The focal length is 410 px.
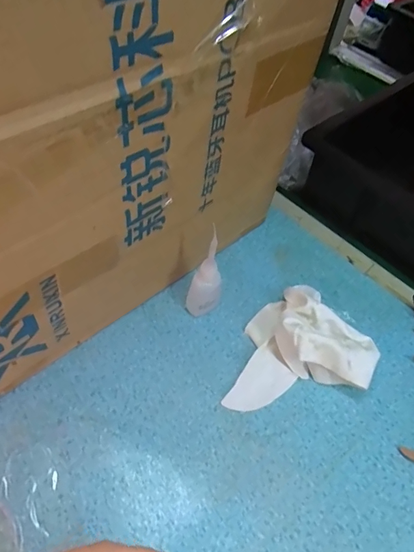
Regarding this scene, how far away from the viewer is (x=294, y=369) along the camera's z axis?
0.38 meters

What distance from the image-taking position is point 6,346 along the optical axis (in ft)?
0.95

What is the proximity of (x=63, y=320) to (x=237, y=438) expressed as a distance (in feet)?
0.55

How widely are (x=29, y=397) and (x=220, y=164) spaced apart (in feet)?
0.80

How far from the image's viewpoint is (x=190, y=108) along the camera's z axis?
0.26m

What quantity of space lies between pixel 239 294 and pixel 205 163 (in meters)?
0.15

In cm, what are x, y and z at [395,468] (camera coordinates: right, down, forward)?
(15.2, 15.6, 33.3)

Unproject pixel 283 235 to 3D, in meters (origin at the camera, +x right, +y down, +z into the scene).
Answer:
(0.089, -0.047, 0.480)

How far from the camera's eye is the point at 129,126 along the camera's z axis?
0.23m

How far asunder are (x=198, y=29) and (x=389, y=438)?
33.7 cm

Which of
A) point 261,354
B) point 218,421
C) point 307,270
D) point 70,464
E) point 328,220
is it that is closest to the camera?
point 70,464

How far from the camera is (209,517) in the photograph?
0.973ft

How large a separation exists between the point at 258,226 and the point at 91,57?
312mm

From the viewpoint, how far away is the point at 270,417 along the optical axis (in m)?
0.35

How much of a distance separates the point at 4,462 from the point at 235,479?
0.567 feet

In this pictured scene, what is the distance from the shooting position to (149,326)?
38.7 cm

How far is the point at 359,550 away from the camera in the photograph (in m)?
0.30

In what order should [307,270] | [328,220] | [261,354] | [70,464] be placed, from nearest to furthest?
[70,464] → [261,354] → [307,270] → [328,220]

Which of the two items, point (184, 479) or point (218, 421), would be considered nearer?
point (184, 479)

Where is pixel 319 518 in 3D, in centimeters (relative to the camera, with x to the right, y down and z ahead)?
(8.4, 18.0, 30.7)

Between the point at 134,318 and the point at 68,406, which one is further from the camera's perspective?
the point at 134,318

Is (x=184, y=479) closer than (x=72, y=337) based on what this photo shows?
Yes

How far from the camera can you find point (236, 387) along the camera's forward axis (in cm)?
35.8
